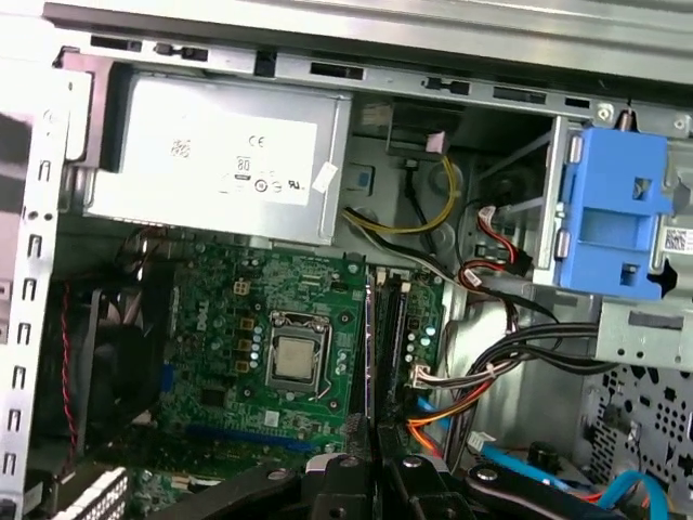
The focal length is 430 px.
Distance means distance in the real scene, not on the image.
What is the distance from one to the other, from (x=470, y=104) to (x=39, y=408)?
27.0 centimetres

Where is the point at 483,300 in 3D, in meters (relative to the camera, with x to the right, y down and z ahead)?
(0.120, 0.032, 0.376)

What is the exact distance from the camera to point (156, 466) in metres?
0.30

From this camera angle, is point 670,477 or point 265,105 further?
point 670,477

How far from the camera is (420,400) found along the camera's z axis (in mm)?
341

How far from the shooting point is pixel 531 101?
8.34 inches

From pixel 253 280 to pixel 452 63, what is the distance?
23.5 cm

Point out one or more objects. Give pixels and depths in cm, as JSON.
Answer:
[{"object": "processor socket", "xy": [295, 361], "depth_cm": 36.2}, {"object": "motherboard", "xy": [261, 326], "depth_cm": 36.6}]

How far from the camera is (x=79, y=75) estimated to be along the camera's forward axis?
0.21 metres

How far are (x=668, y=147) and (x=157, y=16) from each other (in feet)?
0.86

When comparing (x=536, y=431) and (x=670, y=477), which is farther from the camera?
(x=536, y=431)

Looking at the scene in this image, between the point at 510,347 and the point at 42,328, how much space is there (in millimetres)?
288

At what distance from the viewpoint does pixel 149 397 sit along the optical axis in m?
0.30

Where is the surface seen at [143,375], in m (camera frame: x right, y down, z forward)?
(-0.141, 0.077, 0.295)

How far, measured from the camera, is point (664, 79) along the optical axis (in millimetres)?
204

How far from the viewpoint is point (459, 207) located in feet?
1.22

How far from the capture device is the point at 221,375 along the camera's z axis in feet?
1.21

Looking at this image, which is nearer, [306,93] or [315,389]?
[306,93]
